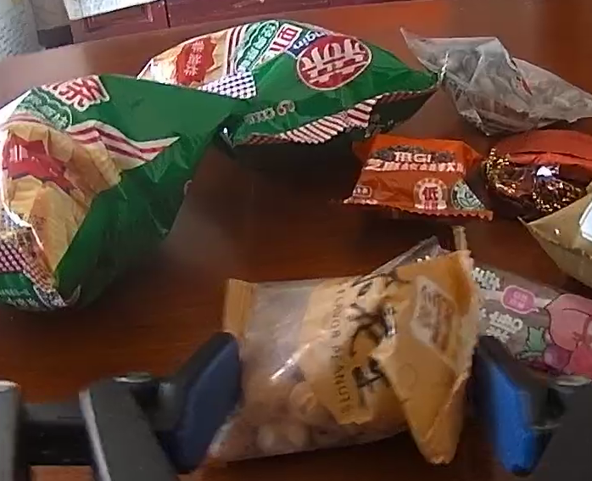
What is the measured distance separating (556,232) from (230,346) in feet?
0.376

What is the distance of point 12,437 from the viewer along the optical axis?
8.5cm

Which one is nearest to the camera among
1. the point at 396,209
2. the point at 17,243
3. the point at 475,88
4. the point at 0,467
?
the point at 0,467

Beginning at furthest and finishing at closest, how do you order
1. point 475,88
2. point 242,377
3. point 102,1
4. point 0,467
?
point 102,1 → point 475,88 → point 242,377 → point 0,467

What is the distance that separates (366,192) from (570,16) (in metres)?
0.319

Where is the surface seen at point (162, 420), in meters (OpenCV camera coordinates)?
(-0.023, 0.030, 0.103)

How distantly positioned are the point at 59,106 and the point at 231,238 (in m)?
0.085

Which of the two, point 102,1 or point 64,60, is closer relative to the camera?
point 64,60

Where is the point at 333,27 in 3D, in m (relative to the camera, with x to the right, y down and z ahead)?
(0.027, -0.161, 0.462)

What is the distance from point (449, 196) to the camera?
0.225 m

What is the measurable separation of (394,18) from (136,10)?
1625mm

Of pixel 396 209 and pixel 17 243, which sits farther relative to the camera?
pixel 396 209

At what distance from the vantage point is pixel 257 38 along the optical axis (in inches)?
11.41

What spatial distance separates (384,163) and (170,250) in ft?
0.299

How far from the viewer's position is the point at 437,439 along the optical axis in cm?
12.3

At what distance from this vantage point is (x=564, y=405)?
97mm

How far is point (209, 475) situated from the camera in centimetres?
16.3

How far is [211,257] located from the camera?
0.244m

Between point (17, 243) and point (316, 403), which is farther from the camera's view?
point (17, 243)

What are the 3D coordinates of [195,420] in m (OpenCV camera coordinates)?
(-0.018, 0.032, 0.111)

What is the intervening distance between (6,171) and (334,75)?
14.0 centimetres

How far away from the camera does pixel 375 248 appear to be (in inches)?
9.22

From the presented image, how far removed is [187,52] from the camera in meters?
0.303
